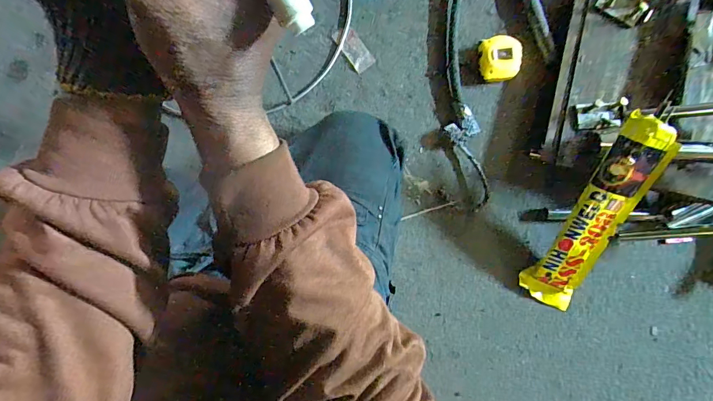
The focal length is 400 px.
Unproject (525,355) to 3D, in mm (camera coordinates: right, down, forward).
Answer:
(283, 259, 669)

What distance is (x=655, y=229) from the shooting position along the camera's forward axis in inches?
25.72

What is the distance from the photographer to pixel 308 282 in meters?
0.223

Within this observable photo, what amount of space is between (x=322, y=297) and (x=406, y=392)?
3.16 inches

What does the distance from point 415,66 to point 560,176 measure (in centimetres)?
30.0

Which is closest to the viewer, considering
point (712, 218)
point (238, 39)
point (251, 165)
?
point (238, 39)

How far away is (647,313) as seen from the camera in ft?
2.206

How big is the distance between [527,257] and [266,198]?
1.891ft

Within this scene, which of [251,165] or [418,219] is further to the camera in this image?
[418,219]

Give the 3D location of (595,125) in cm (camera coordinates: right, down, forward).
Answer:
(37.6, -11.8, 63.1)

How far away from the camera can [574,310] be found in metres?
0.673

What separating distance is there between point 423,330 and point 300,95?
0.440 meters

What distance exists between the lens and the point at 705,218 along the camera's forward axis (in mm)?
650

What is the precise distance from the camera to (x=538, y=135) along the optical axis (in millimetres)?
656

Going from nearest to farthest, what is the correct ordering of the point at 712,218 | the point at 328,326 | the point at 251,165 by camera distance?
the point at 251,165
the point at 328,326
the point at 712,218

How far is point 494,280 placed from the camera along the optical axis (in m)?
0.674

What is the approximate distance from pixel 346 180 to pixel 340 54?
0.924ft

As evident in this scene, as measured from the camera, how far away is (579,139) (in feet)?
2.065

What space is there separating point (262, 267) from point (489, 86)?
592 millimetres

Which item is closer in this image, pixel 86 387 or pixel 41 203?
pixel 41 203

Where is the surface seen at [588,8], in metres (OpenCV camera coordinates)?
(0.378, -0.312, 0.652)

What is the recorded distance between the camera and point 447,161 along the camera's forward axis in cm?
67.1

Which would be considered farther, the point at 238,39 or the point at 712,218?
the point at 712,218
